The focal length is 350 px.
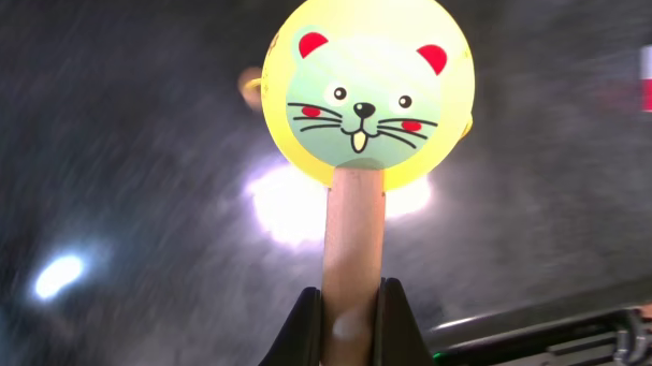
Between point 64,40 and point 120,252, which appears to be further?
point 120,252

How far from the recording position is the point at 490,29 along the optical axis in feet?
0.84

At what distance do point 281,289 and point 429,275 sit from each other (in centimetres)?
12.4

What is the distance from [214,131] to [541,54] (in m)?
0.25

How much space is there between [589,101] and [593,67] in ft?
0.09

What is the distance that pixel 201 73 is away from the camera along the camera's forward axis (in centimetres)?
25.0

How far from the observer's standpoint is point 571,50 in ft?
0.89

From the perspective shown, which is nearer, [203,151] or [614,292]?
[203,151]

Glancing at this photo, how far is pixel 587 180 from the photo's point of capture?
0.29 meters

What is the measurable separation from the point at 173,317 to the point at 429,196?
232 millimetres

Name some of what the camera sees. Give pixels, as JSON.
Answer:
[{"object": "rattle", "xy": [367, 94]}]

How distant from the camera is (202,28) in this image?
244 mm

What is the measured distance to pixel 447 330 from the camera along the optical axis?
308mm

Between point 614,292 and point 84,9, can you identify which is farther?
point 614,292

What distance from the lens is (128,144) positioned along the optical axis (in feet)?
0.84

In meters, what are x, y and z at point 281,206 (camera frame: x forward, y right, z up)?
(0.276, -0.035, -0.019)

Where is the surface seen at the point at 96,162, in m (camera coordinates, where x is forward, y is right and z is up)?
(0.256, -0.171, 0.015)

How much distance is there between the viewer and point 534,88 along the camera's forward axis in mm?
271
